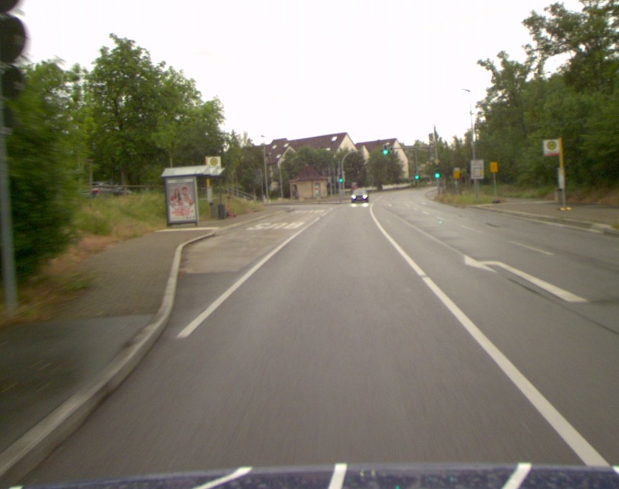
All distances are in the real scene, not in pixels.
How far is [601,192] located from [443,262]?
814 inches

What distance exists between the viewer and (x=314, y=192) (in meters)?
75.2

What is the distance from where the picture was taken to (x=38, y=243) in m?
7.89

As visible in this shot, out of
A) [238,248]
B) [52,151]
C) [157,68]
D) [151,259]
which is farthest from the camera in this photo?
[157,68]

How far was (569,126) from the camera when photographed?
29291 mm

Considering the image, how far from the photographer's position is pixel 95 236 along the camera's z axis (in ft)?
62.2

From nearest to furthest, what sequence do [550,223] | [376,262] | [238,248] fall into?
1. [376,262]
2. [238,248]
3. [550,223]

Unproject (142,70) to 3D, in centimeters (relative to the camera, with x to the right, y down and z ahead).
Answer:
(-1053, -1119, 3438)

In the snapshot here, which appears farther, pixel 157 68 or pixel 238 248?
pixel 157 68

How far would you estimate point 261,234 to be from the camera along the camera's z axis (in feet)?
69.4

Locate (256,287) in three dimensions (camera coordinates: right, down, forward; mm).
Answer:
(-901, 720, 9807)

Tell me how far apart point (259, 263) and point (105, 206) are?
14.2 m

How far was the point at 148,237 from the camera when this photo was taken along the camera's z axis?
2073cm

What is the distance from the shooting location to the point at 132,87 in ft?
112

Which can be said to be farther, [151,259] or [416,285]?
[151,259]

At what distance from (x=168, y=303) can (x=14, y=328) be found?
2063 mm

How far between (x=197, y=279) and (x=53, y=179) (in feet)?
12.7

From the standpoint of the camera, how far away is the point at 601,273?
934cm

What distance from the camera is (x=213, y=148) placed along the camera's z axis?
3363cm

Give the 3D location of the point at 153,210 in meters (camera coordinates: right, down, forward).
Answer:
(-7.56, -1.74, 27.13)

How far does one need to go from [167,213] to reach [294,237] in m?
11.2

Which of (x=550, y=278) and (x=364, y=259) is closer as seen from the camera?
(x=550, y=278)

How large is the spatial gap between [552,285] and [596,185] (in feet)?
86.8
